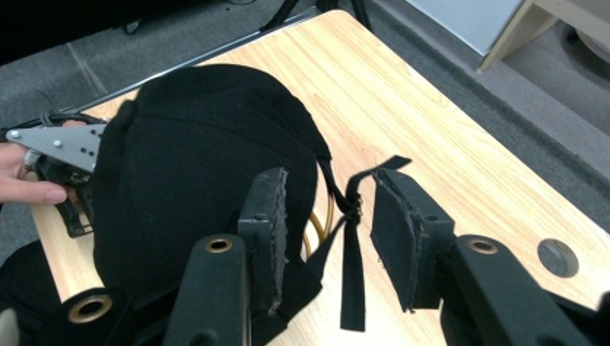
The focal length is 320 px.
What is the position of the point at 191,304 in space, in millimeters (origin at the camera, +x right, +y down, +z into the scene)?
(-19, 22, 54)

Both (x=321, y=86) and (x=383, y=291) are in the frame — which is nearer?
(x=383, y=291)

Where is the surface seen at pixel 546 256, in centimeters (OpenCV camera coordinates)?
(30.6, 10.6, 40.1)

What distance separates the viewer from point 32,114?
121.4 centimetres

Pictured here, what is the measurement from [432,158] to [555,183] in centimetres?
105.1

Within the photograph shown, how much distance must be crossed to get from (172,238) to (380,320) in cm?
29.0

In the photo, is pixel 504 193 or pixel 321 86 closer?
pixel 504 193

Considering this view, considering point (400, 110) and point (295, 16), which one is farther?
point (295, 16)

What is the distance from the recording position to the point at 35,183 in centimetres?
30.8

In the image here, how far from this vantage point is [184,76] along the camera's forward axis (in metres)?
0.182

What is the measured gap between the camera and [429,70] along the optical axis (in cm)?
146.0

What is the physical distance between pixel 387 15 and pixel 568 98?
0.914m

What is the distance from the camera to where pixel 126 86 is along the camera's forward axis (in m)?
1.309

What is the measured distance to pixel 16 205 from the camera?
1.072 m

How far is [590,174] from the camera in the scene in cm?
121.3

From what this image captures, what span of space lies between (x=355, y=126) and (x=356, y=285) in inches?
12.46

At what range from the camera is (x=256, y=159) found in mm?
151

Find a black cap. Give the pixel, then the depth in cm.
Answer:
(191, 165), 14.2 cm
